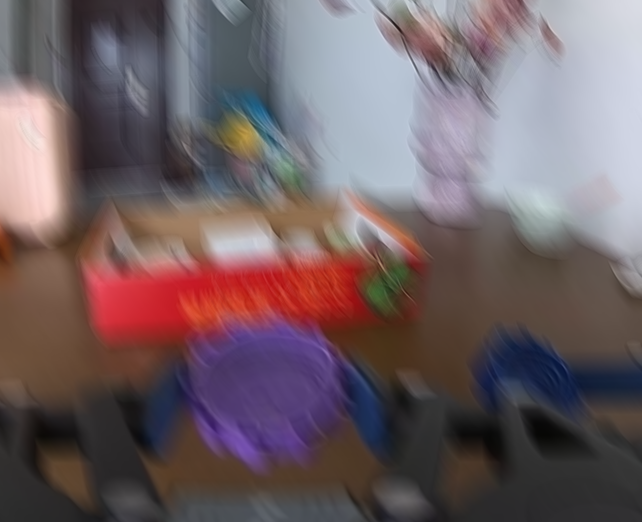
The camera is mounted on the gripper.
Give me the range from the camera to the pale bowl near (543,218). 66.8 cm
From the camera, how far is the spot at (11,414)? 7.5 cm
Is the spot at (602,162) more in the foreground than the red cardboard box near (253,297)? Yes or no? No
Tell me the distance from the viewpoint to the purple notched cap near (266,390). 13.9 cm
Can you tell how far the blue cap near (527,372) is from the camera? 18.6 cm
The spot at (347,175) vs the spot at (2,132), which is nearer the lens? The spot at (2,132)
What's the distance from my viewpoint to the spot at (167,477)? 25.4 cm
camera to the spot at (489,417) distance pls 9.6 cm
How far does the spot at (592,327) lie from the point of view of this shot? 45.2 cm
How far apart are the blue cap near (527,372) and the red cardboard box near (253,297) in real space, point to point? 27.8 cm
